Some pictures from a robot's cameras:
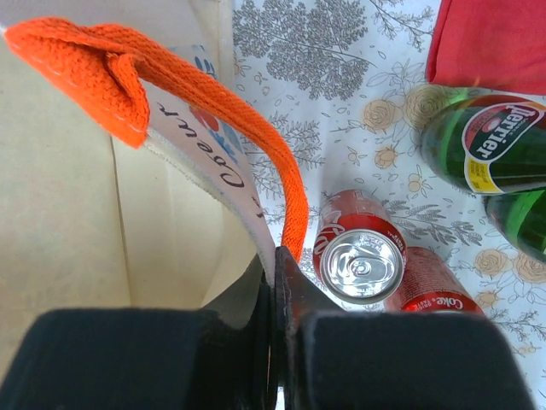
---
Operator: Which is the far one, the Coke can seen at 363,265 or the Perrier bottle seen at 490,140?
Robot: the Coke can
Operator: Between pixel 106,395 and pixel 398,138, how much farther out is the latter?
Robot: roughly 277 millimetres
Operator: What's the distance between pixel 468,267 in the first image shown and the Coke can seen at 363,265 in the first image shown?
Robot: roughly 168 millimetres
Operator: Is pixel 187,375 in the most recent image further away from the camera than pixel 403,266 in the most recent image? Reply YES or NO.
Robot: NO
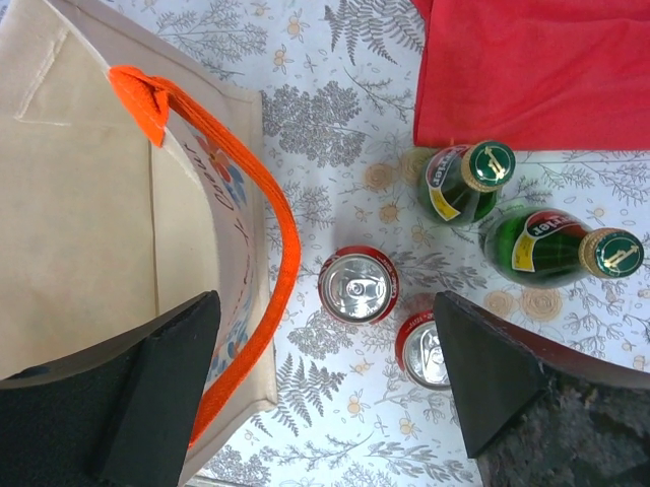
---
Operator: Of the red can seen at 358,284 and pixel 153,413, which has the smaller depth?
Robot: pixel 153,413
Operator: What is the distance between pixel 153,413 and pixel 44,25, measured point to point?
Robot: roughly 212 millimetres
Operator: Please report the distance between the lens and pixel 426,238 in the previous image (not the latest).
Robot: roughly 324 millimetres
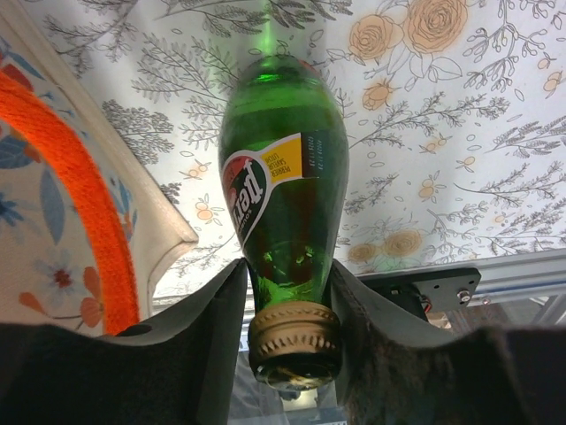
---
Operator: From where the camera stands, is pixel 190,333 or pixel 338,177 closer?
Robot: pixel 190,333
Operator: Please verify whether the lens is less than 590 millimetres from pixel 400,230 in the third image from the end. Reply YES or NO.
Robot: YES
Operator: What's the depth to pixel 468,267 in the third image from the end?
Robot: roughly 323 millimetres
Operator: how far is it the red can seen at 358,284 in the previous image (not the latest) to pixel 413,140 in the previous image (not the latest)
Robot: roughly 183 millimetres
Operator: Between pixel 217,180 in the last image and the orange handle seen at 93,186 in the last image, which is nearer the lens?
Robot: the orange handle seen at 93,186 in the last image
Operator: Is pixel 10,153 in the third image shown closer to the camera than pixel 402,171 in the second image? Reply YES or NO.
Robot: YES
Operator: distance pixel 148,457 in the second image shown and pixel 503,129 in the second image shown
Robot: roughly 392 millimetres
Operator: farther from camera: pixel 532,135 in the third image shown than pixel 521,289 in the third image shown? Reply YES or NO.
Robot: NO
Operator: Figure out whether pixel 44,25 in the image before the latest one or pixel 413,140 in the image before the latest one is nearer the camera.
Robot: pixel 44,25 in the image before the latest one
